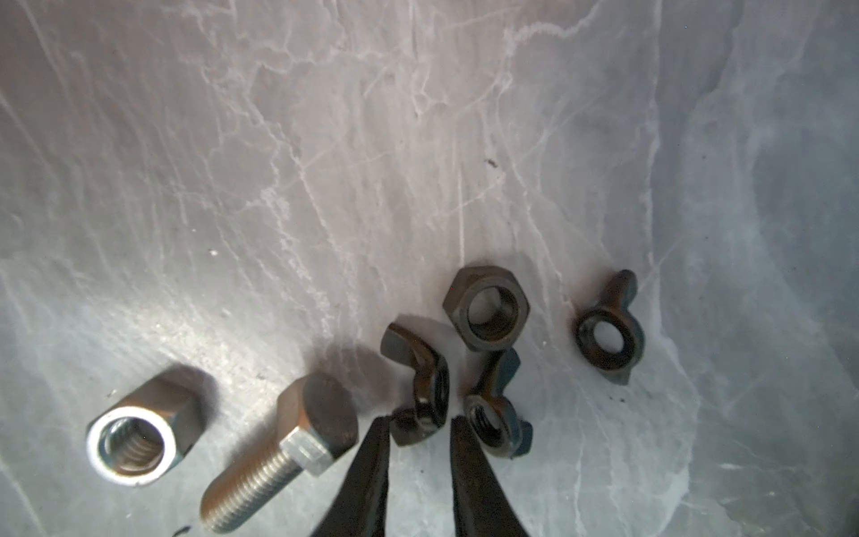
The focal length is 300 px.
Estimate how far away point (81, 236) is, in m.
0.088
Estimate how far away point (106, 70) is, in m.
0.084
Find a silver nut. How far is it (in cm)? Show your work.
Pixel: (144, 435)
Endpoints: (120, 400), (171, 467)
Size in pixels = √((171 - 120)² + (467 - 400)²) = 84 px
True size ≈ 2.3 cm
Distance from the camera = focal length × true size / size in pixels = 300 × 2.3 / 84 = 8.2 cm
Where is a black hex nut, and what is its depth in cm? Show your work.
Pixel: (493, 334)
Endpoints: (453, 326), (521, 288)
Size in pixels = √((521 - 453)² + (326 - 288)²) = 78 px
True size ≈ 2.4 cm
Distance from the camera = focal length × true size / size in pixels = 300 × 2.4 / 78 = 9.2 cm
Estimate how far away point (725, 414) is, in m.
0.126
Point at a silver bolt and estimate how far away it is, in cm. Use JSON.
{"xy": [314, 435], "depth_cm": 8.0}
